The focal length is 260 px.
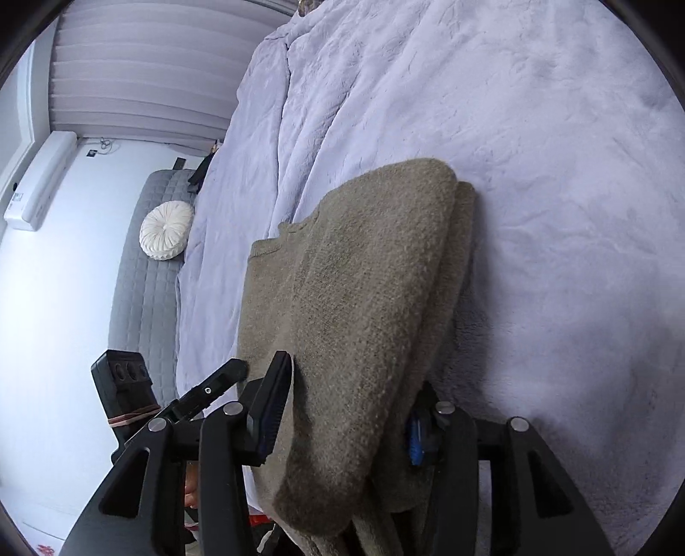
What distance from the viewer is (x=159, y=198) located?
1.358 m

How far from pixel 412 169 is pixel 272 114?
1.587 feet

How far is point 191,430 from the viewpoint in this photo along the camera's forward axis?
7.2 centimetres

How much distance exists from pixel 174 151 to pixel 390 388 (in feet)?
8.223

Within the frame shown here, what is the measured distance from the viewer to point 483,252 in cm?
10.2

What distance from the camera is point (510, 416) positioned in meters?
0.080

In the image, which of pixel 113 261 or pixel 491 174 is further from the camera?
pixel 113 261

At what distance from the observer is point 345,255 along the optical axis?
115 mm

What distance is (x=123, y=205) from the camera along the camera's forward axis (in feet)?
4.434

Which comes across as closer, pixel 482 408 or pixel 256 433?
pixel 256 433

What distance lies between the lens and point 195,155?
1.867 meters

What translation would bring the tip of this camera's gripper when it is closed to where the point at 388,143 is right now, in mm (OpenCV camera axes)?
(36, -140, 31)

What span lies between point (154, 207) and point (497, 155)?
71.12 inches

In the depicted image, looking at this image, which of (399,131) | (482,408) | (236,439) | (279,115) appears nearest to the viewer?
(236,439)

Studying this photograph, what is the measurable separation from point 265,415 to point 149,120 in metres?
2.386

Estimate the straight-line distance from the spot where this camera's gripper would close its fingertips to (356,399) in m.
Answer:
0.047

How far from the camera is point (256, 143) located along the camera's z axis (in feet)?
1.551

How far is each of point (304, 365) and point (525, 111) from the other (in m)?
0.164

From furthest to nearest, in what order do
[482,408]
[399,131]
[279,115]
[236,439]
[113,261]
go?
[113,261], [279,115], [399,131], [482,408], [236,439]

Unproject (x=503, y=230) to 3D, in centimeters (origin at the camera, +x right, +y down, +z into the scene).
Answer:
(7.2, -2.7, 9.5)

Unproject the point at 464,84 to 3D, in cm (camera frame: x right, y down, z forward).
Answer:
(8.0, -13.0, 11.1)

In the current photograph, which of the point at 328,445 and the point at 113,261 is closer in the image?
the point at 328,445

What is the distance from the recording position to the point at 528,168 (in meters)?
0.083

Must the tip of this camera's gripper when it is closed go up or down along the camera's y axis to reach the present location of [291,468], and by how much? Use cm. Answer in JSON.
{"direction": "down", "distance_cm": 3.4}

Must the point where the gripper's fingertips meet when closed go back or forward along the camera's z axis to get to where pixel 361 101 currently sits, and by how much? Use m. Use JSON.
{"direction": "forward", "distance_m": 0.062}

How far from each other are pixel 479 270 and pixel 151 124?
2.415 m

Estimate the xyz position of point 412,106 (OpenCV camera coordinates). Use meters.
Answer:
(0.053, -0.129, 0.144)
